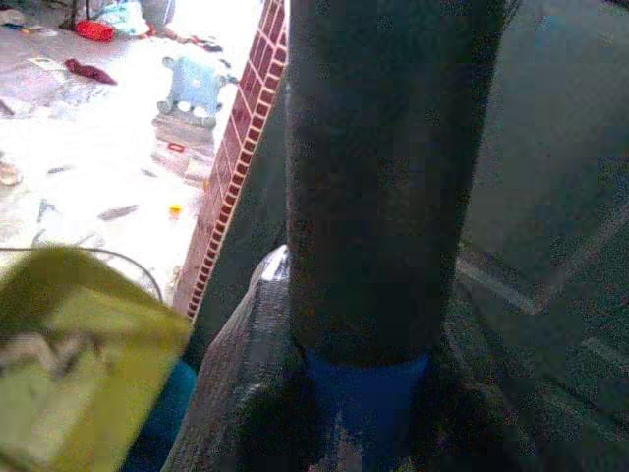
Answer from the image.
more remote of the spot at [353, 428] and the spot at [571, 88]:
The spot at [571, 88].
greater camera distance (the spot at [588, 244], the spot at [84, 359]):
The spot at [84, 359].
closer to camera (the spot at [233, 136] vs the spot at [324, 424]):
The spot at [324, 424].
